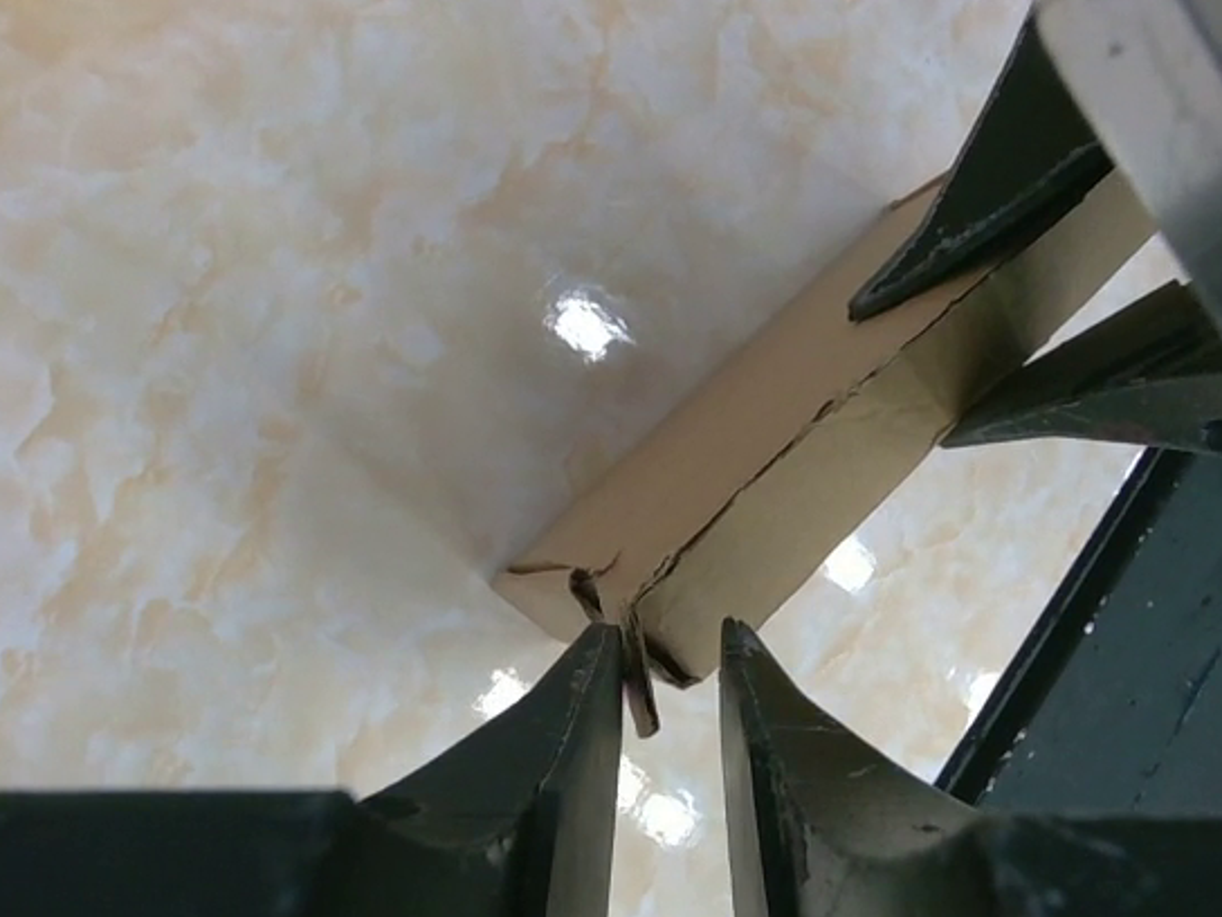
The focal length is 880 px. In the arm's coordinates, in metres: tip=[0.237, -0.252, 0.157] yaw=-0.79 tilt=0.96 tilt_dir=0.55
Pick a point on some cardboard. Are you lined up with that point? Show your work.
Cardboard: pixel (726, 511)
Where the gripper would land if lowered vertically: (660, 635)
Error right in the image ≈ 0.010 m
Error up in the image ≈ 0.021 m
Image right, in the arm's axes = (cos(yaw), sin(yaw)) = (cos(-0.79), sin(-0.79)) = (0.704, -0.710)
Image up, in the arm's axes = (-sin(yaw), cos(yaw)) = (0.710, 0.704)
Move = error right × image right + error up × image up = 0.010 × (0.704, -0.710) + 0.021 × (0.710, 0.704) = (0.022, 0.008) m
New position = tip + move = (0.237, -0.252) + (0.022, 0.008) = (0.259, -0.244) m
Distance to move = √(0.022² + 0.008²) = 0.023 m
Lined up (within 0.02 m)? 0.023 ≥ 0.02, so no
